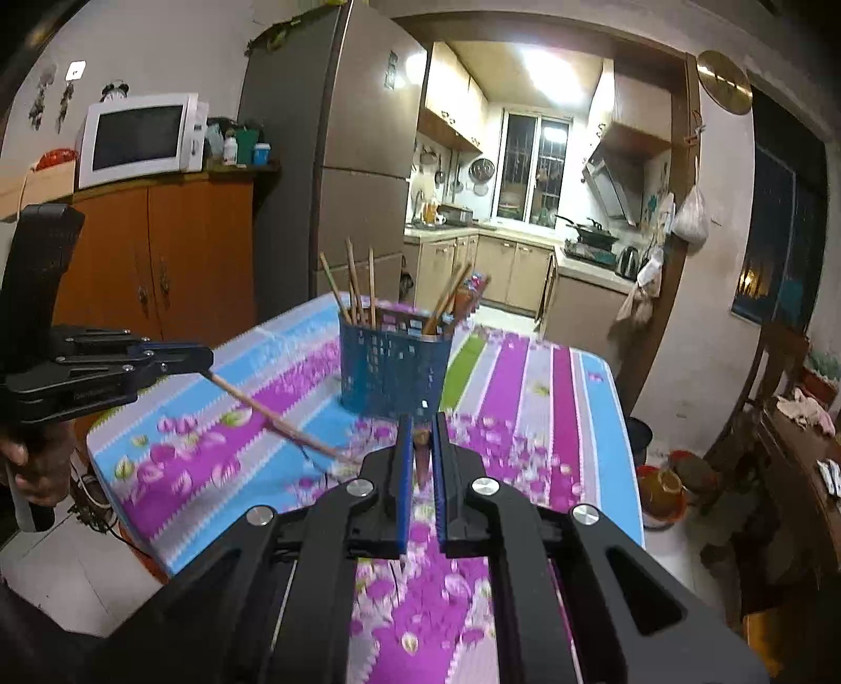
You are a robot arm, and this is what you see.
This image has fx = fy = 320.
the perforated metal holder cup at (392, 366), width
A rough figure will do.
Answer:
0.14m.
